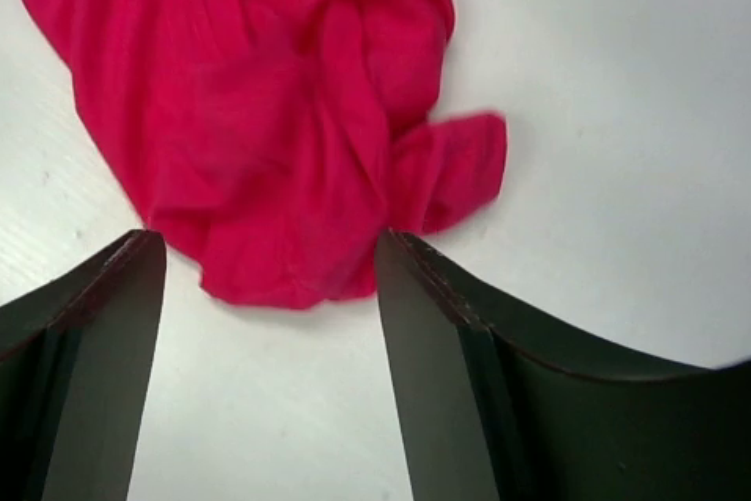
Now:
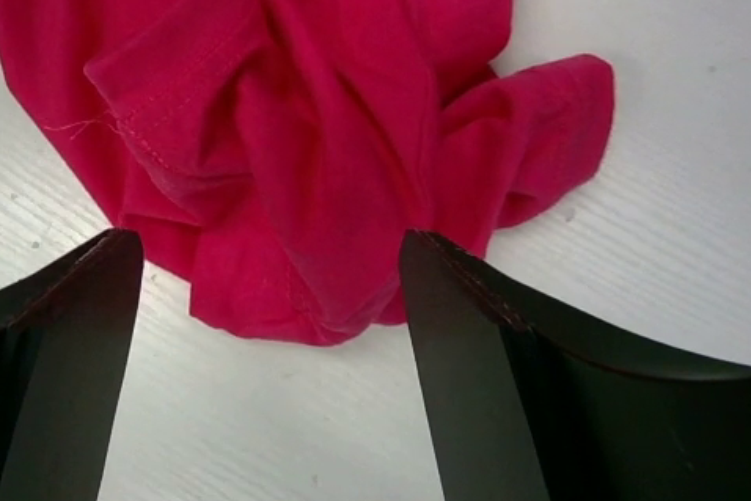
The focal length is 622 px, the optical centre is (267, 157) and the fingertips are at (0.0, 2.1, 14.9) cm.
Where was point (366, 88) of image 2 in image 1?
[338, 124]
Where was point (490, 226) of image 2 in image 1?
[418, 226]
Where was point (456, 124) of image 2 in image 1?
[401, 153]
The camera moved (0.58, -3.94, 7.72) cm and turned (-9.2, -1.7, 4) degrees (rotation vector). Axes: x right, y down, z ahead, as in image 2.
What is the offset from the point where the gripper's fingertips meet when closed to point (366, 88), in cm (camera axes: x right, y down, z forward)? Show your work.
Same point in image 1: (338, 124)
Lens distortion: small
Corrected for the turn = (338, 124) rotated by (9.2, 1.7, -4) degrees = (353, 16)
Parallax in y = 16 - 88 = -72 px
Pixels from centre = 16 - 157 = -141 px
Depth = (focal length * move down - pixels from centre * move ahead) / parallax = (622 * (-3.94) - (-141) * 7.72) / (-72) = (-2450.68 - (-1088.52)) / (-72) = -1362.16 / (-72) = 18.9 cm
Right of the camera = (x - centre x) * depth / focal length = (366 - 267) * 18.9 / 622 = 3.0 cm
Down from the camera = (y - centre y) * depth / focal length = (88 - 157) * 18.9 / 622 = -2.1 cm
From the fingertips = (right, down, depth) - fingertips = (3.0, -2.1, 18.9) - (0.0, 2.1, 14.9) = (3.0, -4.2, 4.0) cm
If I closed now, would that point be between the fingertips? no
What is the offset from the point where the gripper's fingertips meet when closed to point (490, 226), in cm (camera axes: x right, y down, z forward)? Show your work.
Same point in image 1: (418, 226)
Lens distortion: small
Corrected for the turn = (418, 226) rotated by (9.2, 1.7, -4) degrees = (438, 115)
Parallax in y = 115 - 226 = -111 px
Pixels from centre = 115 - 157 = -42 px
Depth = (focal length * move down - pixels from centre * move ahead) / parallax = (622 * (-3.94) - (-42) * 7.72) / (-111) = (-2450.68 - (-324.24)) / (-111) = -2126.44 / (-111) = 19.2 cm
Right of the camera = (x - centre x) * depth / focal length = (490 - 267) * 19.2 / 622 = 6.9 cm
Down from the camera = (y - centre y) * depth / focal length = (226 - 157) * 19.2 / 622 = 2.1 cm
From the fingertips = (right, down, depth) - fingertips = (6.9, 2.1, 19.2) - (0.0, 2.1, 14.9) = (6.9, 0.0, 4.3) cm
If I closed now, would that point be between the fingertips? no
